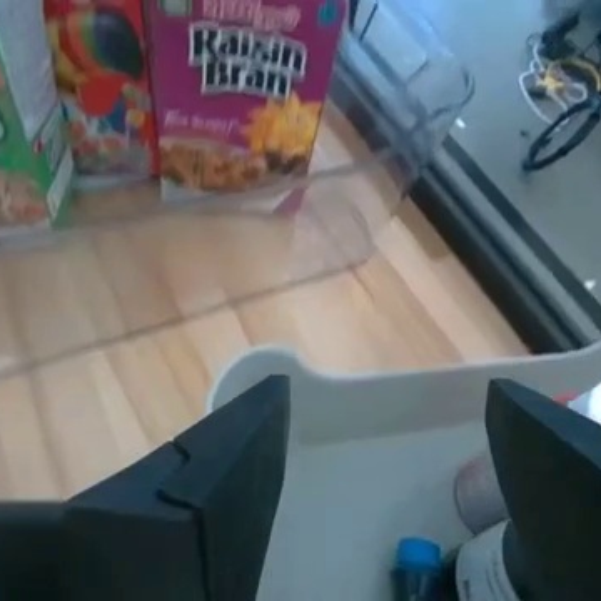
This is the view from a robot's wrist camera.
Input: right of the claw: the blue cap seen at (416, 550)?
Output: Yes.
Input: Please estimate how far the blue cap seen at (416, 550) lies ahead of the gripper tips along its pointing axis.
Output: 5.9 centimeters.
